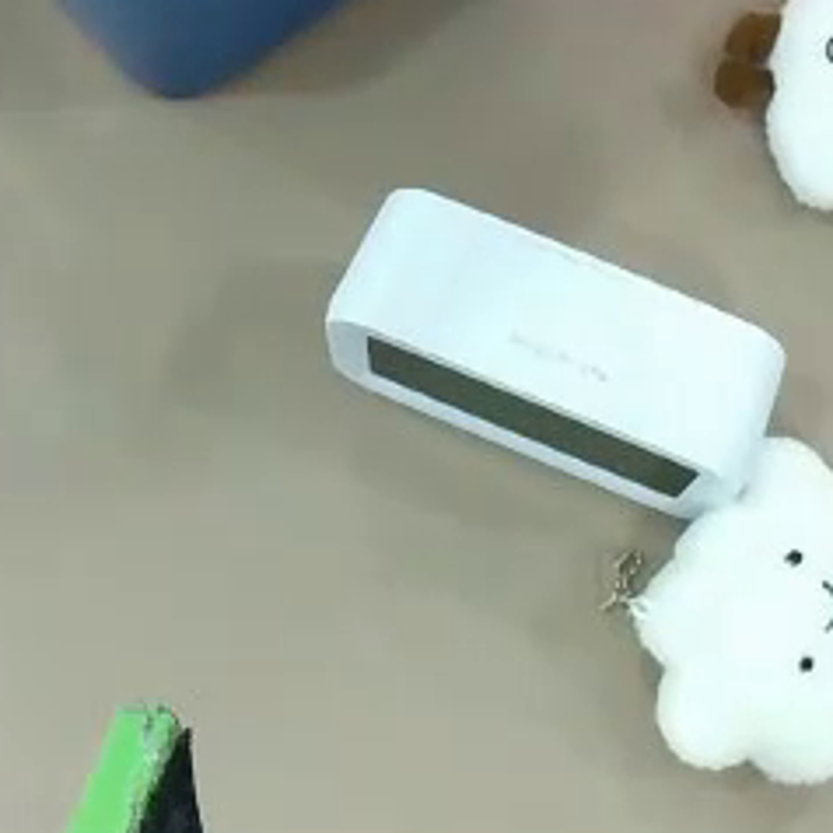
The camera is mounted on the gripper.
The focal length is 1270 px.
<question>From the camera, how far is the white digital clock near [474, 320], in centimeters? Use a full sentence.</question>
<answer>Measured from the camera, the white digital clock near [474, 320] is 37.0 cm away.</answer>
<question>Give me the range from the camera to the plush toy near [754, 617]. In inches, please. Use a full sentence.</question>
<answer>The depth of the plush toy near [754, 617] is 14.9 in.</answer>
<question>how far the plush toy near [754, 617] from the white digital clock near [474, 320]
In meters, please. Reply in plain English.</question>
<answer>Straight-line distance, the plush toy near [754, 617] to the white digital clock near [474, 320]: 0.123 m.</answer>
